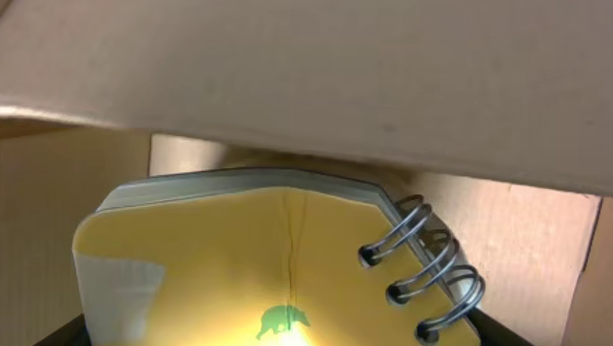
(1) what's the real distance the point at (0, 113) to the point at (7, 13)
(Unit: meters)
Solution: 0.027 meters
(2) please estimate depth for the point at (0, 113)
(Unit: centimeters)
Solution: 9.0 centimeters
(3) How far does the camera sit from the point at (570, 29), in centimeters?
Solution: 10.5 centimeters
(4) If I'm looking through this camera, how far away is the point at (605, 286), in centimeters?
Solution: 17.0 centimeters
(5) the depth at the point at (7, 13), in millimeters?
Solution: 100 millimeters
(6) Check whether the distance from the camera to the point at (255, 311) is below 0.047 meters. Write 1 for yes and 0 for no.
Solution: 0
